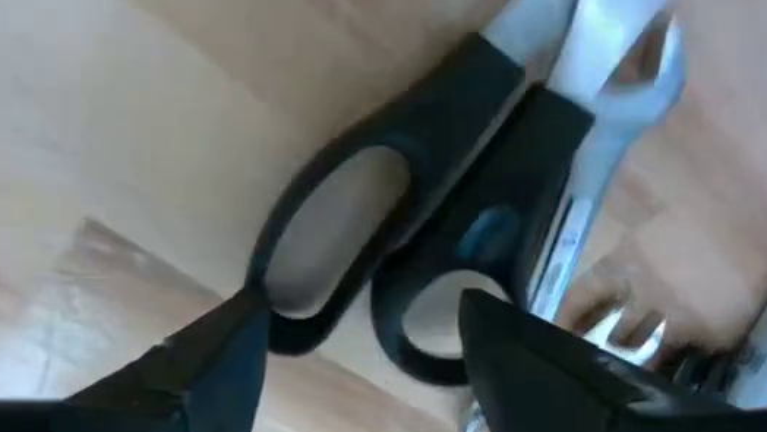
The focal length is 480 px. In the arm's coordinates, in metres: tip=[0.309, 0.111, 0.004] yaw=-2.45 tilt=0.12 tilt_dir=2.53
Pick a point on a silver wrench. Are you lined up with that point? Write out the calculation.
Silver wrench: at (600, 131)
Going straight down, the gripper lands at: (364, 294)
Error right in the image: about 0.049 m
Error up in the image: about 0.039 m
Image right, in the arm's axes = (cos(yaw), sin(yaw)) = (cos(-2.45), sin(-2.45)) = (-0.770, -0.638)
Image up, in the arm's axes = (-sin(yaw), cos(yaw)) = (0.638, -0.770)
Move = error right * image right + error up * image up = 0.049 * (-0.770, -0.638) + 0.039 * (0.638, -0.770) = (-0.013, -0.061) m
New position = tip + move = (0.309, 0.111) + (-0.013, -0.061) = (0.296, 0.050) m
Length of the move = sqrt((-0.013)^2 + (-0.061)^2) = 0.062 m
Lined up (within 0.02 m)? 0.062 >= 0.02, so no
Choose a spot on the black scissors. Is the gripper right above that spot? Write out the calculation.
Black scissors: at (432, 217)
Going straight down, the gripper lands at: (364, 294)
Error right in the image: about 0.014 m
Error up in the image: about 0.021 m
Image right, in the arm's axes = (cos(yaw), sin(yaw)) = (cos(-2.45), sin(-2.45)) = (-0.770, -0.638)
Image up, in the arm's axes = (-sin(yaw), cos(yaw)) = (0.638, -0.770)
Move = error right * image right + error up * image up = 0.014 * (-0.770, -0.638) + 0.021 * (0.638, -0.770) = (0.003, -0.025) m
New position = tip + move = (0.309, 0.111) + (0.003, -0.025) = (0.312, 0.086) m
Length of the move = sqrt(0.003^2 + (-0.025)^2) = 0.025 m
Lined up (within 0.02 m)? 0.025 >= 0.02, so no
